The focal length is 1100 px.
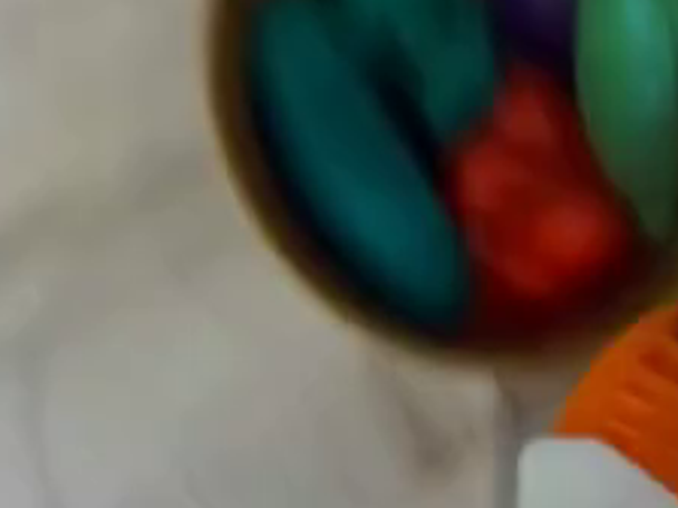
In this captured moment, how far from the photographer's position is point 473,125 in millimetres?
303

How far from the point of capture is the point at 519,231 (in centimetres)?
29.8

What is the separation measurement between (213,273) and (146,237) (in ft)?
0.083

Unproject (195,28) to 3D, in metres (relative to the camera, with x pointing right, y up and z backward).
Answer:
(-0.046, 0.074, -0.380)

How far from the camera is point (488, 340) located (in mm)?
292

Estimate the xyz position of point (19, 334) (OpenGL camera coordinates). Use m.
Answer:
(-0.105, -0.028, -0.384)

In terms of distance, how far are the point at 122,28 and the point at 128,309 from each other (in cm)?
9.3

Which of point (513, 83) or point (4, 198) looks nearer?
point (513, 83)

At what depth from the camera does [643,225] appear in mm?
293

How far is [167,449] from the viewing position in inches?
14.71

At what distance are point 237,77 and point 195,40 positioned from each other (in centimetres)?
9.7

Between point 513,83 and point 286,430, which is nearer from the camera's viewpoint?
point 513,83

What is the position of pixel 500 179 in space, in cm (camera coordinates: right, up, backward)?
(4.5, 2.0, -30.0)

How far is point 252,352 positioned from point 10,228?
0.091 meters

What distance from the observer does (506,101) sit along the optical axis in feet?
1.002

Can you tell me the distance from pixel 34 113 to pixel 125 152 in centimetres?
3.3

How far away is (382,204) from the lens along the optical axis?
28.9cm

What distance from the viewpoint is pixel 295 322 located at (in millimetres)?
370

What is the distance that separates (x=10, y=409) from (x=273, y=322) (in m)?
0.093

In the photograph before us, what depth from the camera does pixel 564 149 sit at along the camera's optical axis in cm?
30.3
